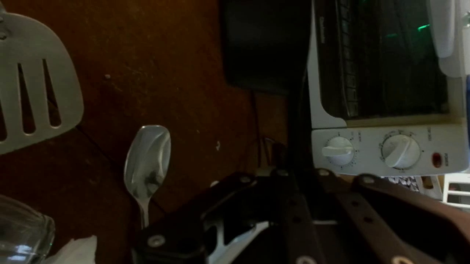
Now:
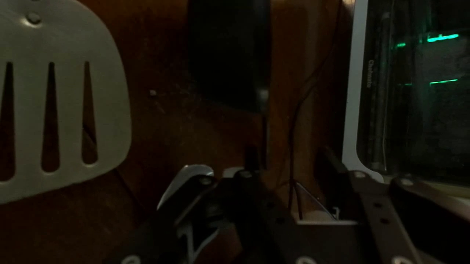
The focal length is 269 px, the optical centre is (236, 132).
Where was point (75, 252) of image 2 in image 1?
[69, 195]
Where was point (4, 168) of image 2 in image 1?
[2, 136]
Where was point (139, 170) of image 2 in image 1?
[108, 136]
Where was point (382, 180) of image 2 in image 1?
[345, 125]
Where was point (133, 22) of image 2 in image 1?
[80, 25]
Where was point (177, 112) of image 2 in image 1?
[132, 89]
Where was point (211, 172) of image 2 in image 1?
[168, 132]
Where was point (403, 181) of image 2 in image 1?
on the gripper
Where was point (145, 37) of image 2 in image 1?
[93, 35]
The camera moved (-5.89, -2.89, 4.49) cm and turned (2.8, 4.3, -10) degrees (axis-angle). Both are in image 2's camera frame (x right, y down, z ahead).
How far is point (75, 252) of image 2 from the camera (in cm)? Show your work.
In image 1: (69, 195)
Lens distortion: small
Without the rotation = (69, 195) rotated by (-2.8, -4.3, 10) degrees = (27, 179)
Shift in y = 179 − 252 = -73 px
Pixels from centre = 179 − 132 = 47 px
Depth = (focal length × move down − pixels from centre × move ahead) ÷ shift = (269 × (-2.89) − 47 × 4.49) ÷ (-73) = (-777.41 − 211.03) ÷ (-73) = -988.44 ÷ (-73) = 13.5 cm
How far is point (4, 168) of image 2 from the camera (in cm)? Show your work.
In image 1: (2, 136)
Lens distortion: small
Without the rotation = (2, 136) rotated by (-2.8, -4.3, 10) degrees = (-33, 104)
Shift in y = 104 − 168 = -64 px
Pixels from centre = 104 − 132 = -28 px
Depth = (focal length × move down − pixels from centre × move ahead) ÷ shift = (269 × (-2.89) − (-28) × 4.49) ÷ (-64) = (-777.41 − (-125.72)) ÷ (-64) = -651.69 ÷ (-64) = 10.2 cm
